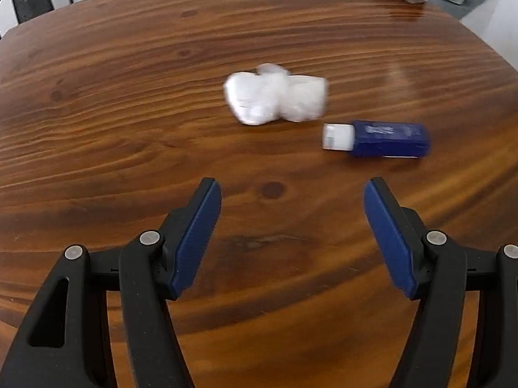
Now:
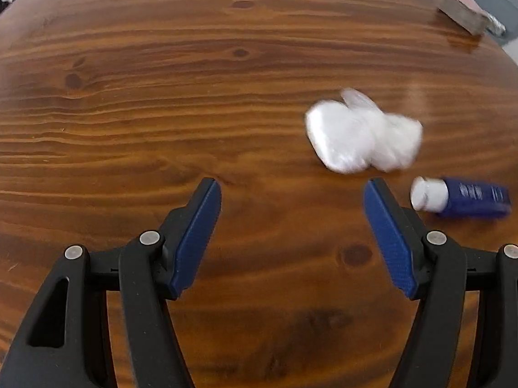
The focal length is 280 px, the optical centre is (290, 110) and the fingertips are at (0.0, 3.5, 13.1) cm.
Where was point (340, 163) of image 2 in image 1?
[252, 118]
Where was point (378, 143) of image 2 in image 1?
[282, 98]
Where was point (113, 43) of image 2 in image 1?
[86, 62]
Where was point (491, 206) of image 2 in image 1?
[403, 140]
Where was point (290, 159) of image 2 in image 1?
[219, 123]
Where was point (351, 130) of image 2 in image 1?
[258, 91]
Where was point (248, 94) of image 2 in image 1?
[189, 82]
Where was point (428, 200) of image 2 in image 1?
[334, 141]
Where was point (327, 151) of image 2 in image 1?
[241, 111]
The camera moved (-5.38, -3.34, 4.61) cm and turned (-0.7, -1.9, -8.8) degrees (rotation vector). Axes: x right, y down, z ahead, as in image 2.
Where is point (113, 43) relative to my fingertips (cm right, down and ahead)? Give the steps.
In image 1: (86, 62)
Lens distortion: too large to triangulate
Depth: about 25.2 cm
Right of the camera: about -19.1 cm
Down from the camera: about -7.3 cm
From the fingertips = (right, down, depth) - fingertips = (-19.1, -7.3, 25.2) - (0.0, 3.5, 13.1) = (-19.1, -10.8, 12.1) cm
Would the fingertips close on that exact spot? no
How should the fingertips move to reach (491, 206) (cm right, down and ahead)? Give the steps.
In image 1: (403, 140)
Lens distortion: too large to triangulate
Depth: about 15.3 cm
Right of the camera: about 14.5 cm
Down from the camera: about 6.9 cm
From the fingertips = (right, down, depth) - fingertips = (14.5, 6.9, 15.3) - (0.0, 3.5, 13.1) = (14.5, 3.4, 2.2) cm
Would the fingertips close on that exact spot? no
